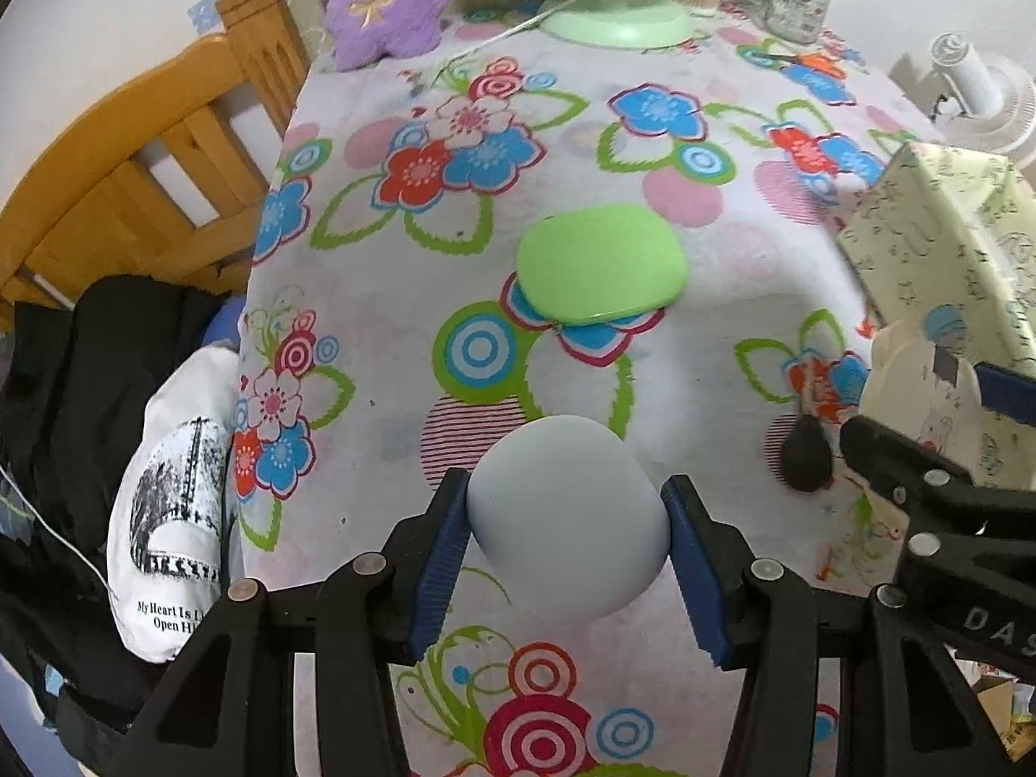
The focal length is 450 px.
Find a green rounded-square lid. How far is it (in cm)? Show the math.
Position in the image: (601, 263)
Opposite edges: (518, 280), (680, 248)
Size in pixels = sqrt((680 - 518)^2 + (280 - 248)^2) = 165 px
Actual size ≈ 9.4 cm
Depth = focal length * actual size / size in pixels = 450 * 9.4 / 165 = 25.6 cm
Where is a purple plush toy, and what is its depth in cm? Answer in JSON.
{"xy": [405, 8], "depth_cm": 30.9}
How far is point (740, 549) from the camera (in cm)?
8.2
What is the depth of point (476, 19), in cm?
39.4
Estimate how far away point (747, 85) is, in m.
0.331
